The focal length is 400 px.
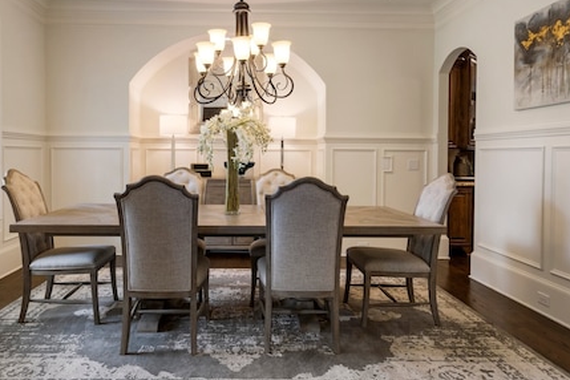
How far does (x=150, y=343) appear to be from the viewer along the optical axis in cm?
242

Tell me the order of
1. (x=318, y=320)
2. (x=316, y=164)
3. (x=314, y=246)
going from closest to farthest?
(x=314, y=246) < (x=318, y=320) < (x=316, y=164)

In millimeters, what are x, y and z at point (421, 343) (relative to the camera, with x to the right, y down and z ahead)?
(818, 920, 2590)

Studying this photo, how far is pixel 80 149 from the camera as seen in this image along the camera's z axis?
444 centimetres

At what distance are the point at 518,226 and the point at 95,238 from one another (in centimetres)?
430

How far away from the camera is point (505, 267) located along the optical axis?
3586 millimetres

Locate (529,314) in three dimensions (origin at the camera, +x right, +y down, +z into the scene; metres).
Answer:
(1.77, 0.89, 3.18)

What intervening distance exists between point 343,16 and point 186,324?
12.1ft

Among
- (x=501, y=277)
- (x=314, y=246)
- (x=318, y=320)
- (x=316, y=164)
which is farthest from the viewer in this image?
(x=316, y=164)

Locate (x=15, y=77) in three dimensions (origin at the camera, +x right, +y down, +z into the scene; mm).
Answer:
(-2670, -1109, 3685)

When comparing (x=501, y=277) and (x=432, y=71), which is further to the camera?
(x=432, y=71)

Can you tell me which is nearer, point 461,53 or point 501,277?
point 501,277

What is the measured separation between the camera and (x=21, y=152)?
12.6ft

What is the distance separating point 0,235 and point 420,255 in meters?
3.62

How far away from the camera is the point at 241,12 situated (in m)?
2.72

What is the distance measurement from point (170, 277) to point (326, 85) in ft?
10.3

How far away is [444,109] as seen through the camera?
186 inches

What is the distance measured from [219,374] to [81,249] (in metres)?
1.38

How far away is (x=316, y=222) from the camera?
2.26 metres

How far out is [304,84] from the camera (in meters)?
5.34

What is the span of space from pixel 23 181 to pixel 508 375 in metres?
3.25

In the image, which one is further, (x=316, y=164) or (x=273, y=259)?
(x=316, y=164)

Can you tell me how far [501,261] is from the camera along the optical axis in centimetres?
365
